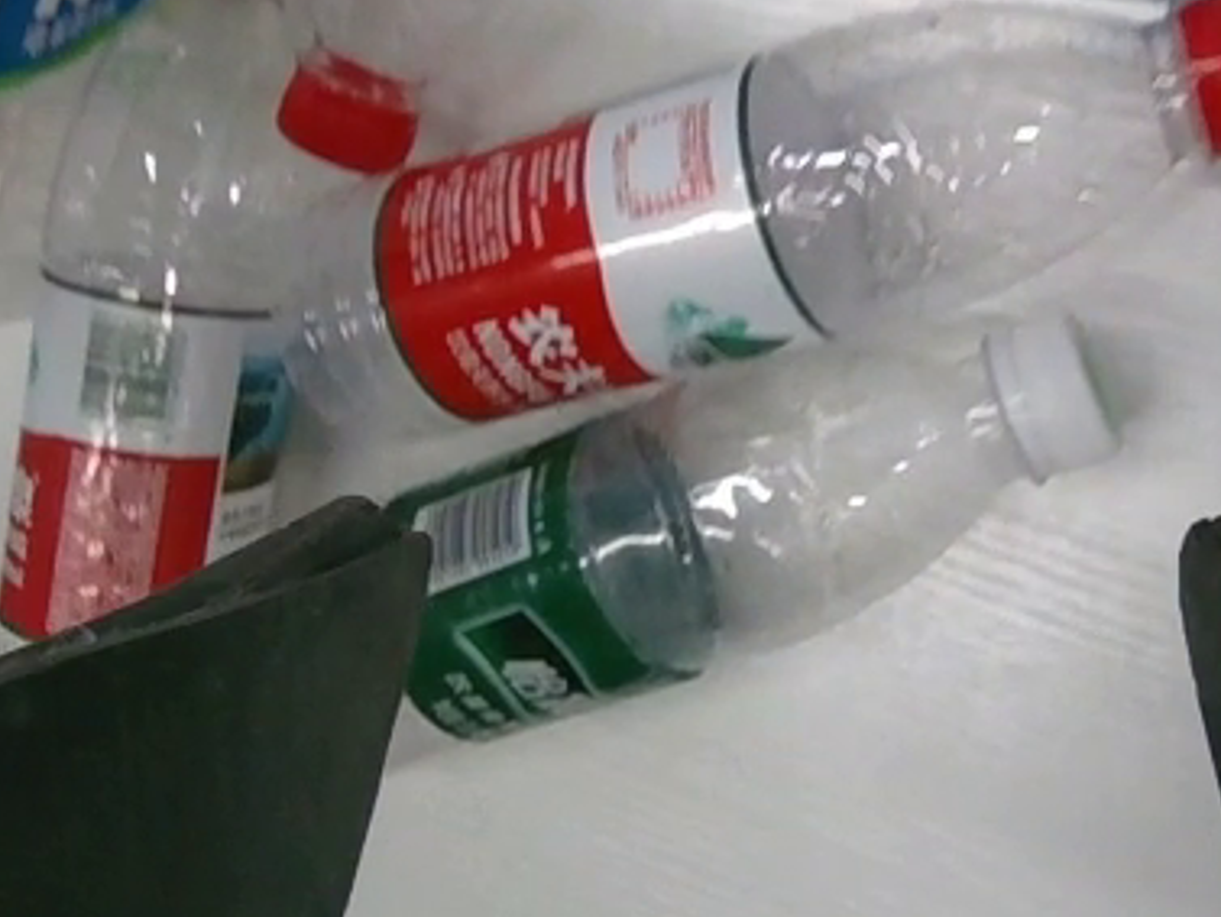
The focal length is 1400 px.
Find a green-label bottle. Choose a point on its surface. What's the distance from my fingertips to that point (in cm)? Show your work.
Where the fingertips would meet: pixel (795, 528), depth ≈ 14.9 cm
Green-label bottle: pixel (571, 575), depth ≈ 29.5 cm
Ahead = object depth − fingertip depth = 29.5 − 14.9 = 14.6 cm
Right of the fingertips ≈ -5.0 cm
Down from the fingertips ≈ 2.8 cm
Distance = √(ahead² + right² + down²) = √(14.6² + (-5.0)² + 2.8²) = 15.7 cm
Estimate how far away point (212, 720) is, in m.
0.10
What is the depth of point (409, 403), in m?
0.32
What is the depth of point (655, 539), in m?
0.29
